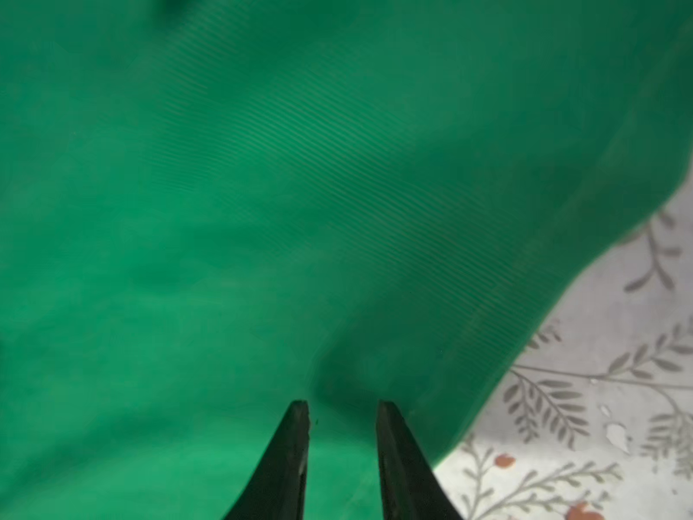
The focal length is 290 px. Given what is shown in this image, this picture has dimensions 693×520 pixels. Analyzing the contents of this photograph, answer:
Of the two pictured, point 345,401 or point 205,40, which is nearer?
point 205,40

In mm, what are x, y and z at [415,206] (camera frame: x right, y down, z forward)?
(21, -15, 90)

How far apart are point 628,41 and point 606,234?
4.8 centimetres

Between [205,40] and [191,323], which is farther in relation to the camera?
[191,323]

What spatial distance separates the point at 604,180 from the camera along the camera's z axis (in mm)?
85

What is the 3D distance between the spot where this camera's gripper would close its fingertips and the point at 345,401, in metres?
0.012

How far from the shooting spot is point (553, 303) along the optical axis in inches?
3.65

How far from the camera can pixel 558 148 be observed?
0.275 ft

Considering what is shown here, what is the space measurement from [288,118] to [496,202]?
0.067 m

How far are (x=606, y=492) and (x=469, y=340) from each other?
6.7cm

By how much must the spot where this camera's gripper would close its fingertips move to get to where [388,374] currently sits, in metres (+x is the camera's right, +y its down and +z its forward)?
(0.017, -0.011, 0.008)

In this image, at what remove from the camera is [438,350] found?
10.0 centimetres

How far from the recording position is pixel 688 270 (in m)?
0.086

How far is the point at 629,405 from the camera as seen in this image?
0.094 metres

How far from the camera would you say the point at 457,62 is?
0.259 feet

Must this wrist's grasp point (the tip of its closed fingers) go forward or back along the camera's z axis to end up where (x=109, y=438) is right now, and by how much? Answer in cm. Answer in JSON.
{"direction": "forward", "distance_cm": 1.8}

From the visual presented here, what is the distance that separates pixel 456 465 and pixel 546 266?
0.073 metres

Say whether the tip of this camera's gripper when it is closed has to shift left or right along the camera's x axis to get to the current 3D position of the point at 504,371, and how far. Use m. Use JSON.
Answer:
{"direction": "right", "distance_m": 0.055}

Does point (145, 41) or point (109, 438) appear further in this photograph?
point (109, 438)

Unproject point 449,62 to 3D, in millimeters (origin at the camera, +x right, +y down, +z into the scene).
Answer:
(28, -51, 79)

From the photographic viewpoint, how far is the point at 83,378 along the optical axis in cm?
10.9

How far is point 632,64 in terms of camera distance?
77mm

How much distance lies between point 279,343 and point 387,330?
0.127 feet

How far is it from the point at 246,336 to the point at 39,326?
0.078m

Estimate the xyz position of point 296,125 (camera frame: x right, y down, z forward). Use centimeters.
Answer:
(-1.5, -3.7, 8.4)
